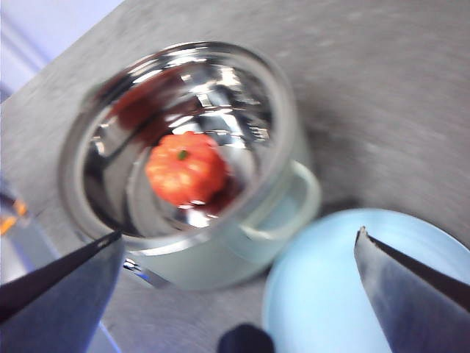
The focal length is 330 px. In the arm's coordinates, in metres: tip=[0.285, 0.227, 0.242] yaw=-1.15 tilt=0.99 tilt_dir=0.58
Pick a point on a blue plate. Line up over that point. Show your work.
Blue plate: at (317, 310)
Where the gripper would land: (295, 334)
Error right in the image ≈ 0.023 m
Error up in the image ≈ 0.020 m
Image right, in the arm's axes = (cos(yaw), sin(yaw)) = (cos(-1.15), sin(-1.15)) = (0.408, -0.913)
Image up, in the arm's axes = (-sin(yaw), cos(yaw)) = (0.913, 0.408)
Move = error right × image right + error up × image up = 0.023 × (0.408, -0.913) + 0.020 × (0.913, 0.408) = (0.028, -0.013) m
New position = tip + move = (0.285, 0.227) + (0.028, -0.013) = (0.313, 0.214) m
Length of the move = √(0.028² + (-0.013)²) = 0.031 m
Already lined up (within 0.02 m)? 0.031 ≥ 0.02, so no
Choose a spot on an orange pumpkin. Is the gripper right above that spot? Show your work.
Orange pumpkin: at (185, 168)
Where the gripper would land: (295, 334)
Error right in the image ≈ -0.084 m
Error up in the image ≈ 0.133 m
Image right, in the arm's axes = (cos(yaw), sin(yaw)) = (cos(-1.15), sin(-1.15)) = (0.408, -0.913)
Image up, in the arm's axes = (-sin(yaw), cos(yaw)) = (0.913, 0.408)
Move = error right × image right + error up × image up = -0.084 × (0.408, -0.913) + 0.133 × (0.913, 0.408) = (0.087, 0.131) m
New position = tip + move = (0.285, 0.227) + (0.087, 0.131) = (0.372, 0.358) m
Length of the move = √(0.087² + 0.131²) = 0.157 m
Lined up (within 0.02 m)? 0.157 ≥ 0.02, so no
